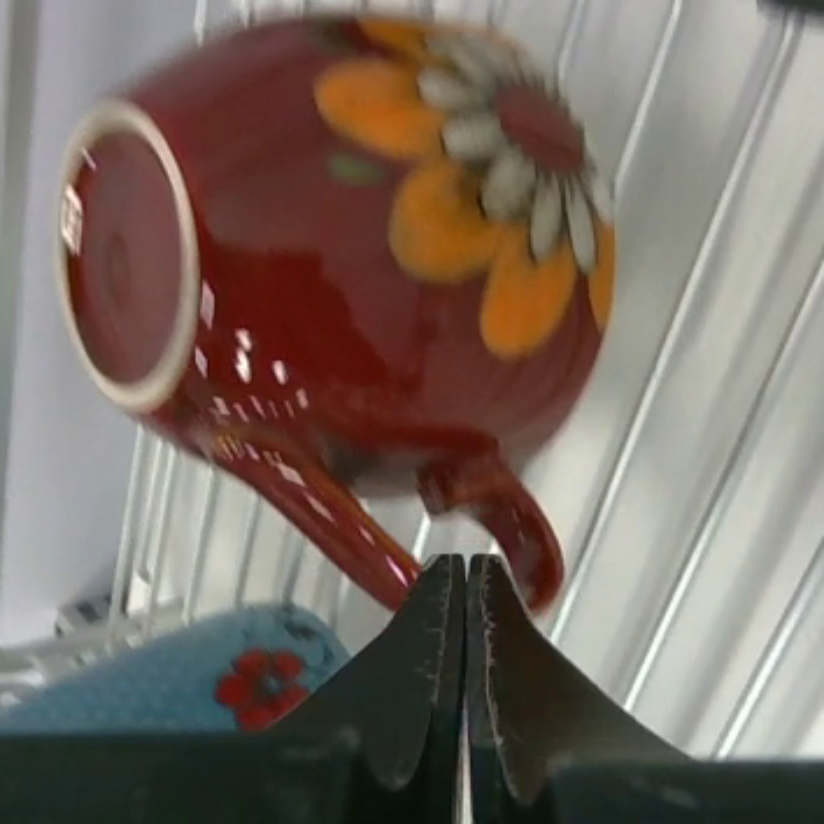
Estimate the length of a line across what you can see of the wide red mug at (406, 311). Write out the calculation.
Real span ≈ 10.9 cm
Edge pixels: (68, 311), (608, 311)
Span in pixels = 608 - 68 = 540 px
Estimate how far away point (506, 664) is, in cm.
9.7
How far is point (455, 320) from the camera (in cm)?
16.2
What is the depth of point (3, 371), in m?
0.295
